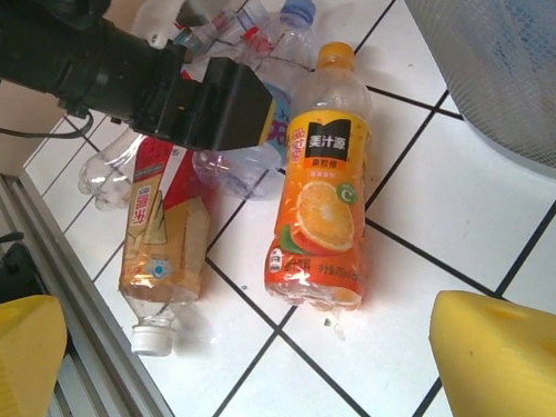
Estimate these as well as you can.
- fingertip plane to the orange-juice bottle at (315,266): 0.132 m
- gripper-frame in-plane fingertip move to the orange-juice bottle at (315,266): right: 0.043 m; down: 0.100 m
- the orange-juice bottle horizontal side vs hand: right
